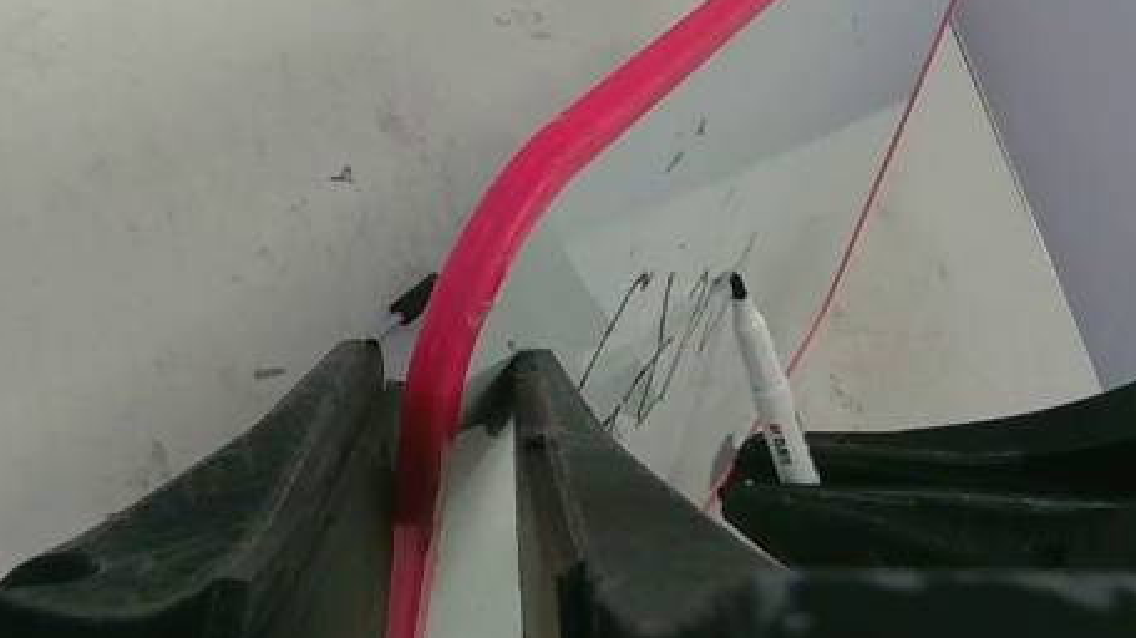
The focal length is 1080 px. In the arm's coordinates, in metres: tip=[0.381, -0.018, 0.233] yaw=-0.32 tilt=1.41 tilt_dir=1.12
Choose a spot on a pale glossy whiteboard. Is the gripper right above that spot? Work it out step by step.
Pale glossy whiteboard: at (604, 292)
Where the gripper would land: (447, 367)
Gap right in the image ≈ 0.026 m
Gap up in the image ≈ 0.018 m
Image right, in the arm's axes = (cos(yaw), sin(yaw)) = (cos(-0.32), sin(-0.32)) = (0.949, -0.315)
Image up, in the arm's axes = (-sin(yaw), cos(yaw)) = (0.315, 0.949)
Move = gap right · image right + gap up · image up = 0.026 · (0.949, -0.315) + 0.018 · (0.315, 0.949) = (0.030, 0.009) m
Goal = tip + move = (0.381, -0.018) + (0.030, 0.009) = (0.411, -0.009) m
Distance to move = √(0.030² + 0.009²) = 0.031 m
Lined up (within 0.02 m)? 0.031 ≥ 0.02, so no
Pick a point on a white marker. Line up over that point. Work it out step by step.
White marker: at (788, 449)
Where the gripper would land: (447, 367)
Gap right in the image ≈ 0.162 m
Gap up in the image ≈ 0.035 m, ignoring height (the point only appears below the landing spot because of the viewpoint)
Image right, in the arm's axes = (cos(yaw), sin(yaw)) = (cos(-0.32), sin(-0.32)) = (0.949, -0.315)
Image up, in the arm's axes = (-sin(yaw), cos(yaw)) = (0.315, 0.949)
Move = gap right · image right + gap up · image up = 0.162 · (0.949, -0.315) + 0.035 · (0.315, 0.949) = (0.165, -0.018) m
Goal = tip + move = (0.381, -0.018) + (0.165, -0.018) = (0.546, -0.036) m
Distance to move = √(0.165² + (-0.018)²) = 0.166 m
Already lined up (within 0.02 m)? 0.166 ≥ 0.02, so no
